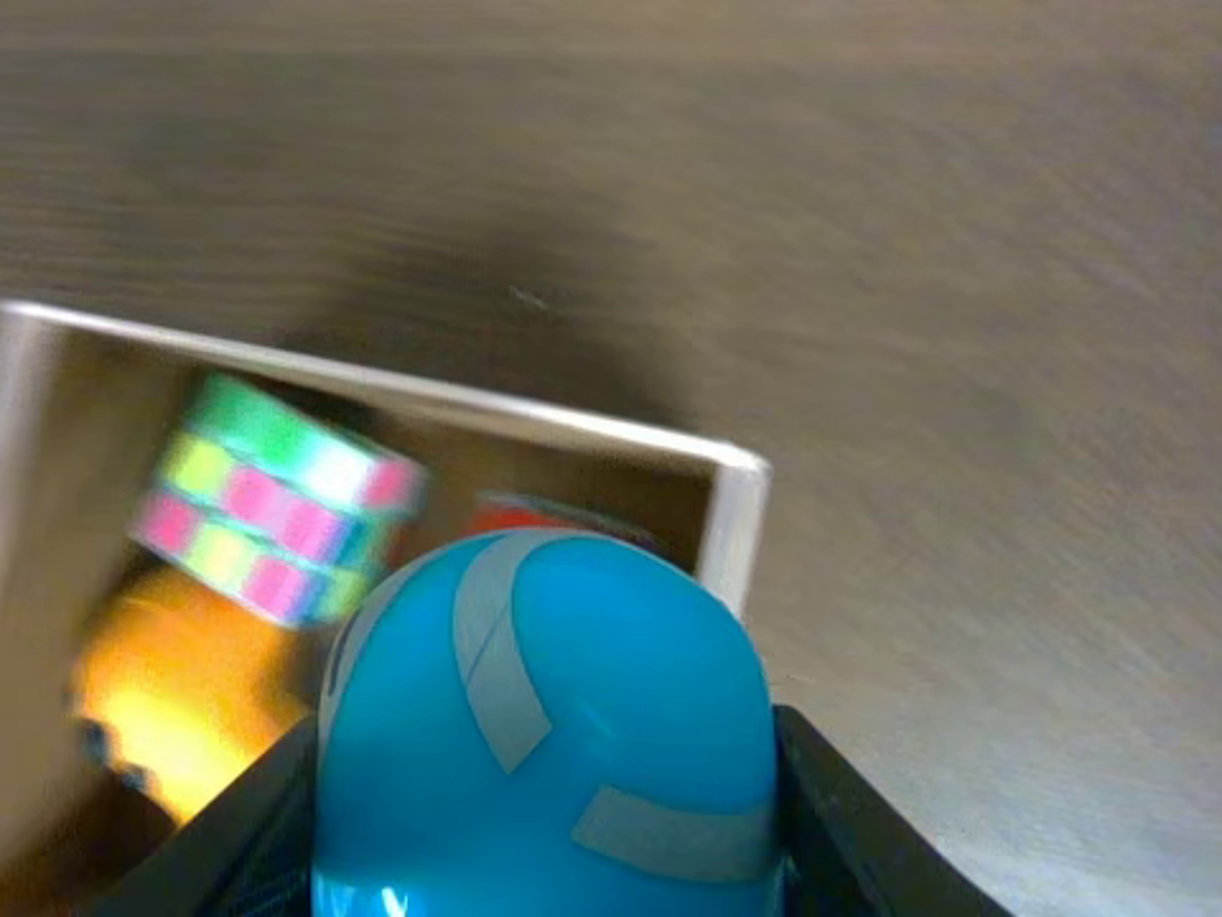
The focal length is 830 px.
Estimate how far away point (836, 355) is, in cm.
26.9
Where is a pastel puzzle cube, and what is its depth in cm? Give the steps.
Location: (283, 497)
Edge pixels: (165, 453), (382, 561)
Apparent size = √((382 - 165)² + (561 - 453)²) = 242 px
True size ≈ 7.3 cm
Distance from the camera = focal length · true size / apparent size = 830 · 7.3 / 242 = 25.0 cm
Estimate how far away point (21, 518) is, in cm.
22.3
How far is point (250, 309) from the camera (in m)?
0.311
